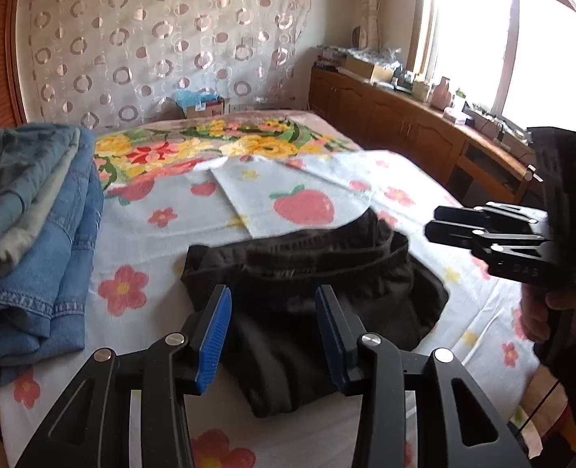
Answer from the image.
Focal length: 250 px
the spot at (143, 368)-the spot at (348, 24) closer to camera = spot at (143, 368)
the spot at (408, 207)-the spot at (122, 285) closer to camera = spot at (122, 285)
the spot at (256, 224)-the spot at (220, 264) closer to camera = spot at (220, 264)
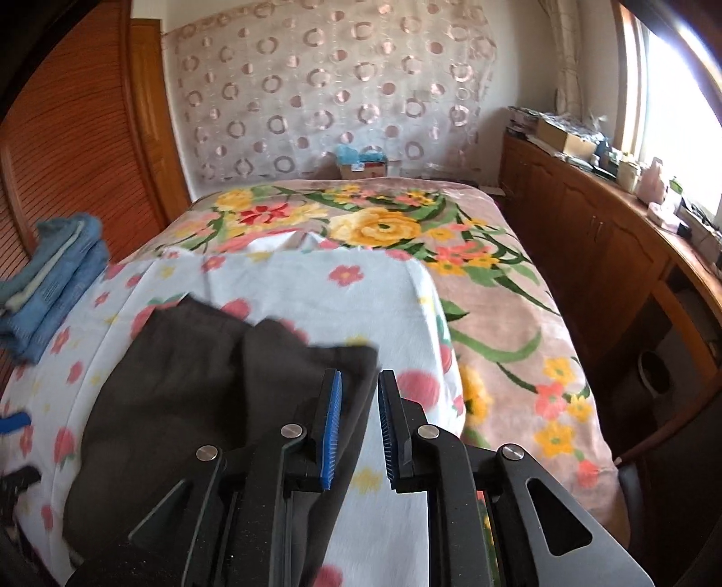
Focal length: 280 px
the spot at (361, 153)-the spot at (562, 379) closer to camera = spot at (562, 379)
the spot at (463, 295)-the spot at (441, 103) closer to camera = spot at (463, 295)
the spot at (500, 151)-the spot at (486, 300) closer to camera = spot at (486, 300)
